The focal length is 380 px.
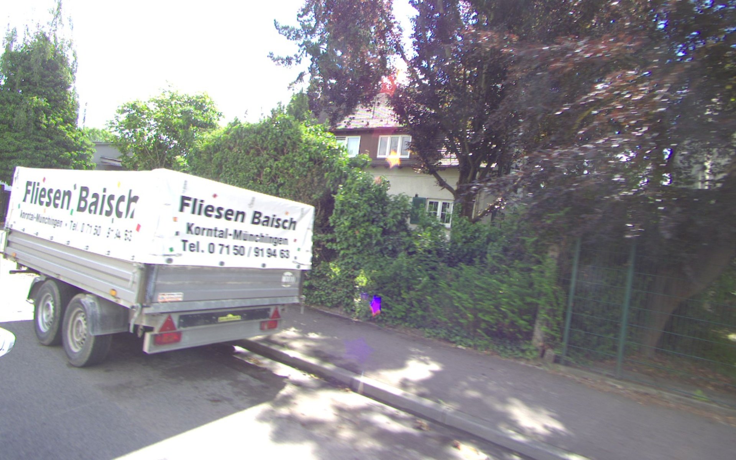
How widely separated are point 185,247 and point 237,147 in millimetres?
5384

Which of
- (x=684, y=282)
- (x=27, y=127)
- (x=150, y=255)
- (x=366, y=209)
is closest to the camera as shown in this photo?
(x=150, y=255)

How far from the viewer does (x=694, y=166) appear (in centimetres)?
443

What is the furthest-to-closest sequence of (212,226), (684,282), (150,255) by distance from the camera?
(684,282), (212,226), (150,255)

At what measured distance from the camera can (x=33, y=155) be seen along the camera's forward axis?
609 inches

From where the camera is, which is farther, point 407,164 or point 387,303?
point 407,164

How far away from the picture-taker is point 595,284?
210 inches

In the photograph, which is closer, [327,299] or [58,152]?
[327,299]

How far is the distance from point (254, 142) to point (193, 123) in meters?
3.25

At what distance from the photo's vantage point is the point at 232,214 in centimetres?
349

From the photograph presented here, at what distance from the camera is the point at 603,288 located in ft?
16.7

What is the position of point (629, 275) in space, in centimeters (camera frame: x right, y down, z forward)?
(345, 45, 503)

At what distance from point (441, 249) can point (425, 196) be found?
9488 millimetres

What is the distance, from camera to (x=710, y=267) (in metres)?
4.82

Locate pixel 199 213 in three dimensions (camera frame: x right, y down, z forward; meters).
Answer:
(-1.42, -0.21, 3.14)

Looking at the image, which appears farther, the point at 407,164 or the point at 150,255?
the point at 407,164

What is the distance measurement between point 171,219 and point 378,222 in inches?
158

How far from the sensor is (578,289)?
17.9 ft

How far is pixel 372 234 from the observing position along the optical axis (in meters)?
6.36

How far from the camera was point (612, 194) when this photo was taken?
4.30 metres

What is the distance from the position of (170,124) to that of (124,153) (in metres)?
1.93

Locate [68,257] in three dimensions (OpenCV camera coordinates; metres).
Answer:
(-2.87, 0.15, 3.60)

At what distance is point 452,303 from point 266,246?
3159mm
